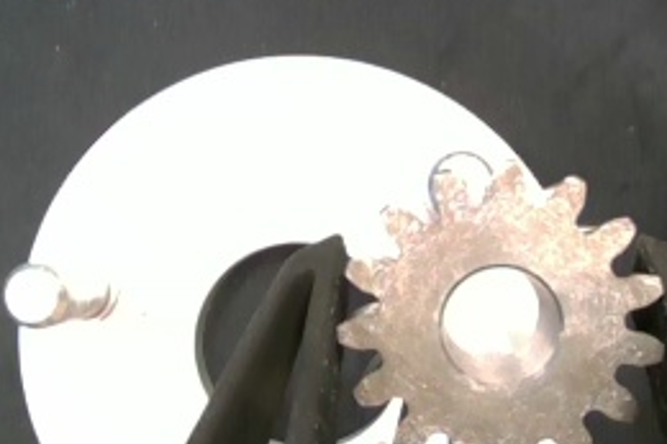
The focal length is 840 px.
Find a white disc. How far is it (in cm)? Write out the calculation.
Position in the image: (265, 157)
Edges: (33, 422), (386, 71)
Size in the image = sqrt((386 - 33)^2 + (422 - 71)^2) = 498 px
Actual size: about 12.2 cm
Distance from the camera = focal length * actual size / size in the image = 840 * 12.2 / 498 = 20.6 cm
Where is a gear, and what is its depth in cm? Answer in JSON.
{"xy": [498, 337], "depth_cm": 10.9}
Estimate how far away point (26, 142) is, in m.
0.206
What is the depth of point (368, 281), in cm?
10.6
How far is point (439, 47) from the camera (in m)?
0.198
